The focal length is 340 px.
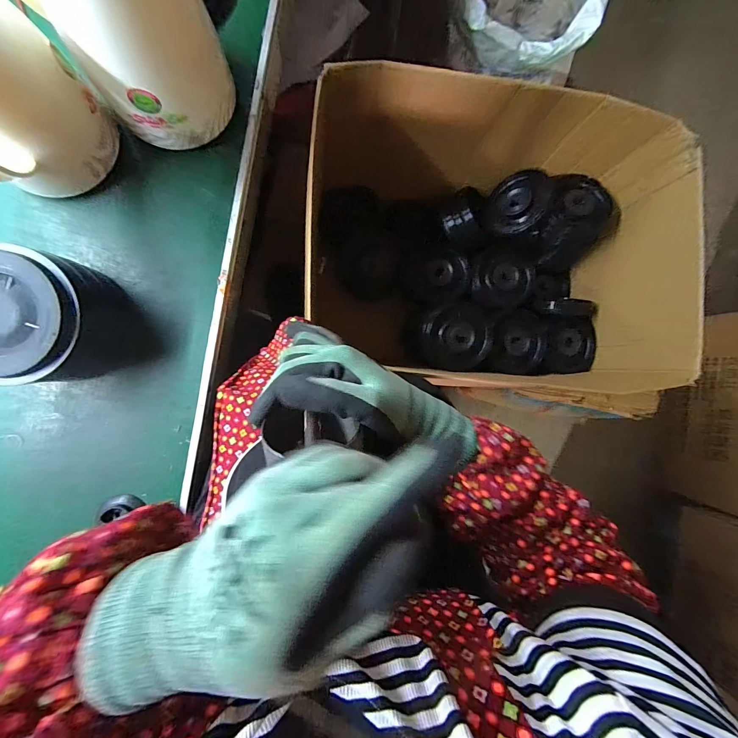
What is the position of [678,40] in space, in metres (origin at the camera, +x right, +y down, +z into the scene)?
(1.386, -1.475, 1.518)

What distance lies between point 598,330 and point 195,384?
970mm

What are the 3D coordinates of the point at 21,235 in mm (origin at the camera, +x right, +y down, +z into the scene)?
(-446, -171, 435)

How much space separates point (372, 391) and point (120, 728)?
21.6 cm

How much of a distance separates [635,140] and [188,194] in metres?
0.83

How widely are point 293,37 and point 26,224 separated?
0.71 meters

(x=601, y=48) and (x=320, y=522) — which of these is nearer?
(x=320, y=522)

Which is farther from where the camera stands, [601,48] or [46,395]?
[601,48]

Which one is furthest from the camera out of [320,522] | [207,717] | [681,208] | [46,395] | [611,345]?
[611,345]

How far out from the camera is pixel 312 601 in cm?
12.4

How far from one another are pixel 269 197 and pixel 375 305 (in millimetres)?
385

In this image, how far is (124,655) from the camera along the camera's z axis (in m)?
0.15

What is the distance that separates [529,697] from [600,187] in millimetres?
954

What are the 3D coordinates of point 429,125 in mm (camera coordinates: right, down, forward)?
(118, -475, 659)

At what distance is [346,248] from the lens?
85.5 centimetres

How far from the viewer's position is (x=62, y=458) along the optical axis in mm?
443

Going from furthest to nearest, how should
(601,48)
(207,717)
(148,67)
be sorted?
1. (601,48)
2. (148,67)
3. (207,717)

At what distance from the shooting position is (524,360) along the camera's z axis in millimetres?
806

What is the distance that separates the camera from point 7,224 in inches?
17.09

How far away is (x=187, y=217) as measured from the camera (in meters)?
0.46

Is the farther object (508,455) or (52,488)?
(52,488)

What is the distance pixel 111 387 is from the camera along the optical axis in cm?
45.4

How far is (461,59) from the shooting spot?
101.8 centimetres
